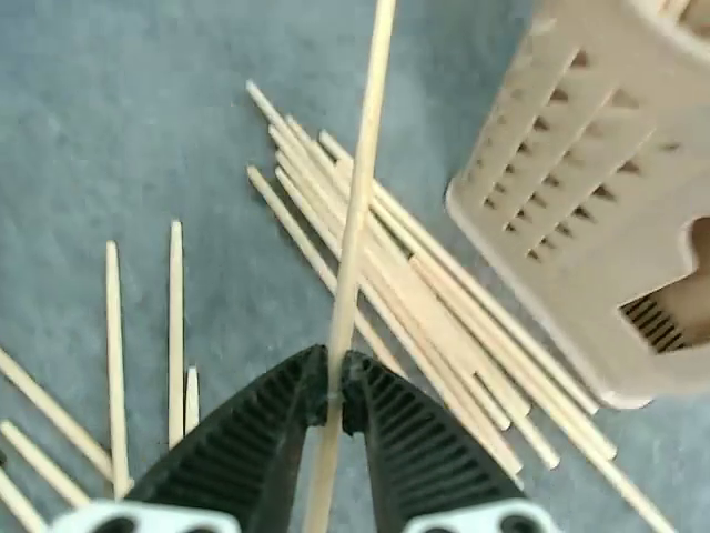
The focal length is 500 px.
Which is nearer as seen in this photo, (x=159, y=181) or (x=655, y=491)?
(x=655, y=491)

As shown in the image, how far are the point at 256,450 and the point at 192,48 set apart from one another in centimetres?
26.1

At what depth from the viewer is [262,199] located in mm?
255

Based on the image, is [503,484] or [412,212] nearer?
[503,484]

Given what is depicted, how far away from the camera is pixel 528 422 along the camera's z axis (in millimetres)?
228

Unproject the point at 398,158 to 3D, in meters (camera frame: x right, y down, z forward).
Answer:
(0.017, -0.059, 0.270)

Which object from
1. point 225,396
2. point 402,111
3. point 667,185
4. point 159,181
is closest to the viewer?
point 667,185

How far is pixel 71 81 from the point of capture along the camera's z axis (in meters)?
0.270

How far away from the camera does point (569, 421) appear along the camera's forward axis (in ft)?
0.747

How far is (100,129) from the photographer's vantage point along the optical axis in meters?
0.261

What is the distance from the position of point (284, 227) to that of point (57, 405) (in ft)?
0.415

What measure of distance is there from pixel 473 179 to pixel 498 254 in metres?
0.042

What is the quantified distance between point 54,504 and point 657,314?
247 mm

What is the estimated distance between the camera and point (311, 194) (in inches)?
10.06

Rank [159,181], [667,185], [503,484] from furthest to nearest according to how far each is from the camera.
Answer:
[159,181], [667,185], [503,484]

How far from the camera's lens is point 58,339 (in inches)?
8.87

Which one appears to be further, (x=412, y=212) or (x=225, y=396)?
(x=412, y=212)

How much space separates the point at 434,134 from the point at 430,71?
43 millimetres

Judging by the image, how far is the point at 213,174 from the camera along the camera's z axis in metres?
0.258

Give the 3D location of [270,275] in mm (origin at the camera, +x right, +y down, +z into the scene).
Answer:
(-47, 4, 243)

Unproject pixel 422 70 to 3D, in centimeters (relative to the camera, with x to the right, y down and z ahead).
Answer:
(3.2, -11.4, 29.2)

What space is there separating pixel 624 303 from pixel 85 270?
23.2cm

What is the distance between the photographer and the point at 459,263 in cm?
25.2
